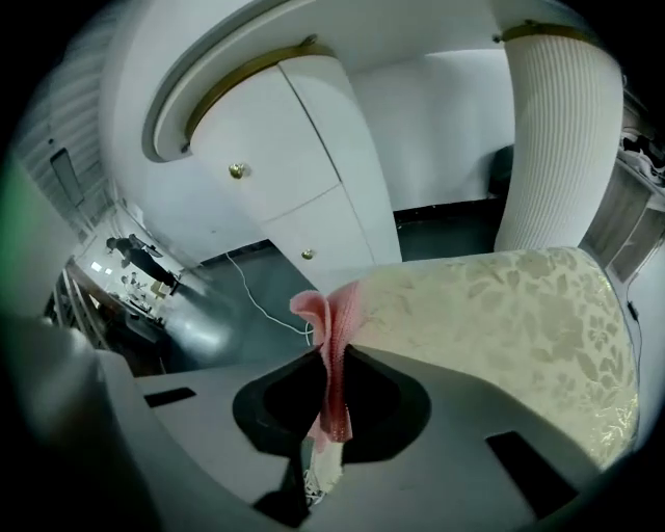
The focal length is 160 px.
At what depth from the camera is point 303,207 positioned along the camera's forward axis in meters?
0.28

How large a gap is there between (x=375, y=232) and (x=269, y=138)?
310mm

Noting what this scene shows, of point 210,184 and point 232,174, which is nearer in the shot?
point 232,174

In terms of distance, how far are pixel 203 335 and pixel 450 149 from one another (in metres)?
1.92

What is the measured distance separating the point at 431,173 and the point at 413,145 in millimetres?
149

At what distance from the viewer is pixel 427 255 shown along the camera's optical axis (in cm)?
65.1

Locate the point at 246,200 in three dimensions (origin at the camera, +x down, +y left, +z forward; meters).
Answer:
(-0.126, 0.163, 0.265)

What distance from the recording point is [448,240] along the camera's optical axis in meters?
0.64

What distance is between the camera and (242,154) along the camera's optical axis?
7.80 inches

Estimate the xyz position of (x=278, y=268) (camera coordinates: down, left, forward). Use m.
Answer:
(0.020, 0.361, 1.031)

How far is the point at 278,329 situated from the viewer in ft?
2.39

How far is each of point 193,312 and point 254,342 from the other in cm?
113.5

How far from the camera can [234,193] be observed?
25.6 centimetres

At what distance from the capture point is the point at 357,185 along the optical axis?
0.985 ft

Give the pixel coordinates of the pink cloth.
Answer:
(330, 313)

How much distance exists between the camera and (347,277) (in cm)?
45.3

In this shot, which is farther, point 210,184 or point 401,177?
point 210,184
